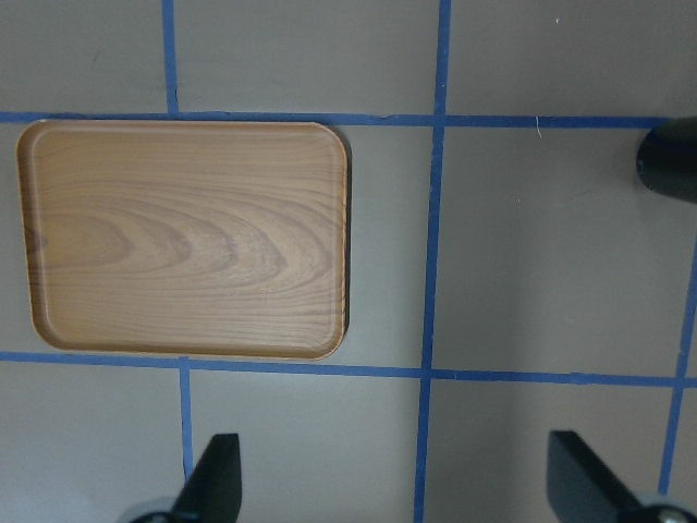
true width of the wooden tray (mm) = 311
